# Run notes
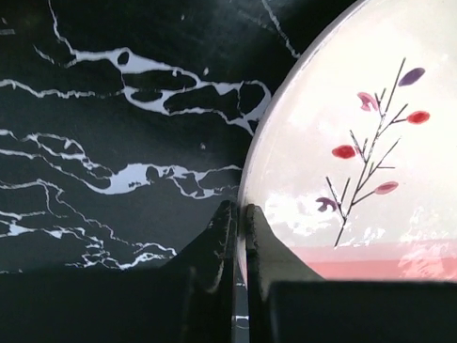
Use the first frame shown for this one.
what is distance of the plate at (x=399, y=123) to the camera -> 6.4 inches.
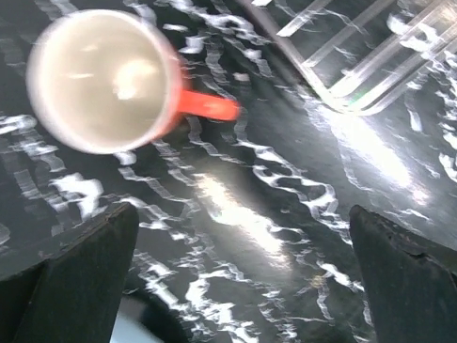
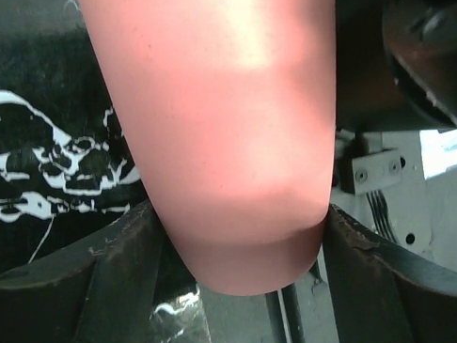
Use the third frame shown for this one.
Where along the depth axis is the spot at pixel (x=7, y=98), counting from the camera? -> 5.4 inches.
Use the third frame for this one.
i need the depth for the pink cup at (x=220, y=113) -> 3.5 inches.
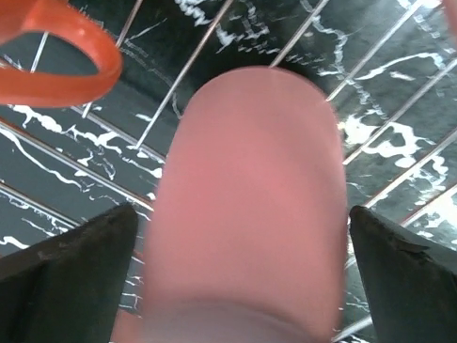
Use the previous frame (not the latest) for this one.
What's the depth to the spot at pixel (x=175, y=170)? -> 4.1 inches.
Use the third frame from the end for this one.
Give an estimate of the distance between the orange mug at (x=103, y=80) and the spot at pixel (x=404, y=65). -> 9.7 inches.
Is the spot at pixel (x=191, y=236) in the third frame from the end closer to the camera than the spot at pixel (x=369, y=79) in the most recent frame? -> No.
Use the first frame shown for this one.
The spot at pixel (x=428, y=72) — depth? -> 6.1 inches.
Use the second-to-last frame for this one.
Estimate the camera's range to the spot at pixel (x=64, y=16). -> 5.5 inches.
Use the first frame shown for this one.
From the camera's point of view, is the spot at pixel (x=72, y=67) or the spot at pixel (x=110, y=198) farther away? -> The spot at pixel (x=110, y=198).
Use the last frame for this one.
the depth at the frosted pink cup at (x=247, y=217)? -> 4.3 inches.
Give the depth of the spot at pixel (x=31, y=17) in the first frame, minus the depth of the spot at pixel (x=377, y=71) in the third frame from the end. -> -5.7 inches.
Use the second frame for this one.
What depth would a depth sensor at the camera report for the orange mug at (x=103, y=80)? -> 11.4 inches.
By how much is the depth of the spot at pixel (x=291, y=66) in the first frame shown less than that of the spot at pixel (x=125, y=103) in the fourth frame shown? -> 1.4 inches.
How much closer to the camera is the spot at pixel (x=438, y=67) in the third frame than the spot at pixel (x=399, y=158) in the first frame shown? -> 4.4 inches.
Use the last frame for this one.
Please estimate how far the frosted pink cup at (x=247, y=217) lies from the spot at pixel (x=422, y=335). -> 2.1 inches.
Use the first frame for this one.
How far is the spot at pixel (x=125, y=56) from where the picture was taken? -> 6.6 inches.
